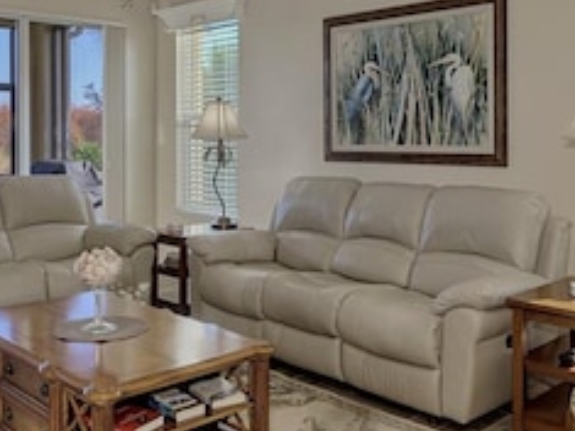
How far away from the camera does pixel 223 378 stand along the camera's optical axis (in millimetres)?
2940

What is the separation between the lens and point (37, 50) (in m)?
5.97

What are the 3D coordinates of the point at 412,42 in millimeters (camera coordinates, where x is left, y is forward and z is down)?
(-788, 4480, -1107)

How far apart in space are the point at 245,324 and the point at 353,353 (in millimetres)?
824

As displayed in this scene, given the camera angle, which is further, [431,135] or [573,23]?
[431,135]

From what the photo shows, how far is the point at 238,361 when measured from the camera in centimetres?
280

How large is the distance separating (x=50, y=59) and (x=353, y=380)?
4017mm

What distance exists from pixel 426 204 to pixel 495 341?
1026 millimetres

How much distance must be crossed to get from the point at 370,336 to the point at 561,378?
2.74 feet

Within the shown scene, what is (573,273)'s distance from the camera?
3.90 meters

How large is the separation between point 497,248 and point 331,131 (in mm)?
1666

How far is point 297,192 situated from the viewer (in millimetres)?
4821

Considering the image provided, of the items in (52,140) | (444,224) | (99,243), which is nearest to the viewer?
(444,224)

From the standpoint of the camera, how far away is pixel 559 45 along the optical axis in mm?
3838

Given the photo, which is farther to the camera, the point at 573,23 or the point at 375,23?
the point at 375,23

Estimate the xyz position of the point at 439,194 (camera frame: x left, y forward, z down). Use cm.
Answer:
(-85, 410, -14)

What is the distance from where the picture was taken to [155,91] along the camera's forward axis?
6565 mm

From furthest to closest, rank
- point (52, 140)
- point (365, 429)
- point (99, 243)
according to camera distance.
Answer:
1. point (52, 140)
2. point (99, 243)
3. point (365, 429)

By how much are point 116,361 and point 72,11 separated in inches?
163

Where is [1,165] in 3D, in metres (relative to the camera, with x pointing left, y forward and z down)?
(2.36, 5.83, -0.43)

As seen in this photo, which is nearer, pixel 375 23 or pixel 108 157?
pixel 375 23

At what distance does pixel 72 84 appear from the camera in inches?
246

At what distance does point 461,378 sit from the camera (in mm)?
3241
